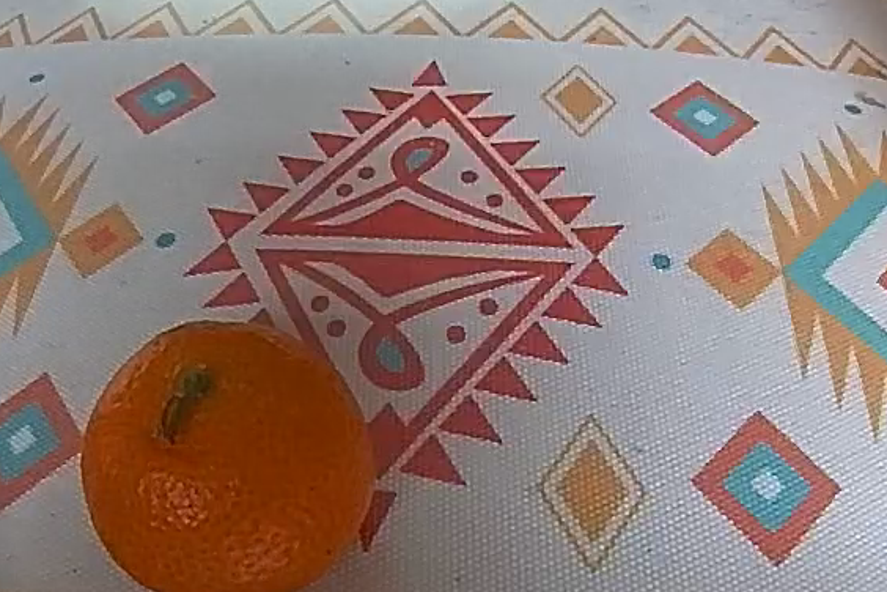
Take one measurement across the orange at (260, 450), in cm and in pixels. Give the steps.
Real size ≈ 3.4 cm
Edges: (88, 508), (360, 417)
Size in pixels = √((360 - 88)² + (508 - 417)²) = 287 px
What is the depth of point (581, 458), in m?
0.138
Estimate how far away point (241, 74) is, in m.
0.196
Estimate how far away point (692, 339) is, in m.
0.152
